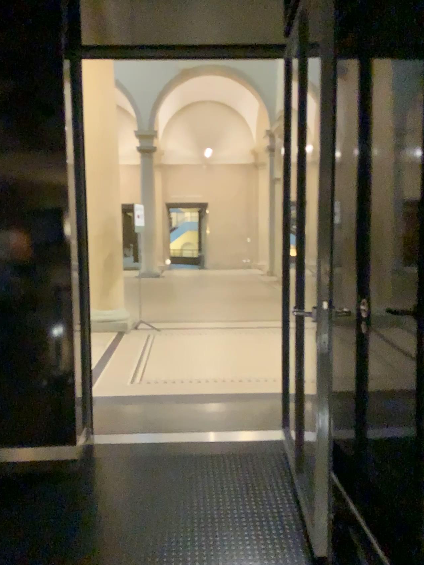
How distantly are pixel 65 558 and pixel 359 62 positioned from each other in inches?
97.1

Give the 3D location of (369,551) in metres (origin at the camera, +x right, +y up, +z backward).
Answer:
(0.66, -1.13, -2.23)

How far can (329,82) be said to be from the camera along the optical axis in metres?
2.09

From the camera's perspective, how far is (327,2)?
2.03 m

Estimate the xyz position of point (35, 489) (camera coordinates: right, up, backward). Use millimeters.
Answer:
(-968, -1130, -2887)

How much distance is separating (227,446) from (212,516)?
772 millimetres

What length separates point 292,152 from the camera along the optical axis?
10.1ft

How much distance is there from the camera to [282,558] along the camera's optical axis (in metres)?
2.36

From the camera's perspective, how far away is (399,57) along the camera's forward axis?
1982mm

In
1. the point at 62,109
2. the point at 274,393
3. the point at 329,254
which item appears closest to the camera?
the point at 329,254

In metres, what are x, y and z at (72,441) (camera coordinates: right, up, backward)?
(-0.87, -0.99, -3.28)

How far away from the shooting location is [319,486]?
2.21 m

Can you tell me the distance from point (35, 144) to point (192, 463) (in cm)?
213

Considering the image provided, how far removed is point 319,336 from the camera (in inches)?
84.6

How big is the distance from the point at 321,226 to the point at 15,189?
1913 millimetres

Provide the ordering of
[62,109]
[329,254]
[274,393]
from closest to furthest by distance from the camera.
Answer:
[329,254] < [62,109] < [274,393]

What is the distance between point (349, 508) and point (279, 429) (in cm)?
128

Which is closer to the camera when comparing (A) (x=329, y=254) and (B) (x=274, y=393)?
(A) (x=329, y=254)

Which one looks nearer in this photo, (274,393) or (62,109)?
(62,109)

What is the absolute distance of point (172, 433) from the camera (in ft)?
12.0

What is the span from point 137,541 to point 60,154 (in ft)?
7.00

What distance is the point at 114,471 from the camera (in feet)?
10.3
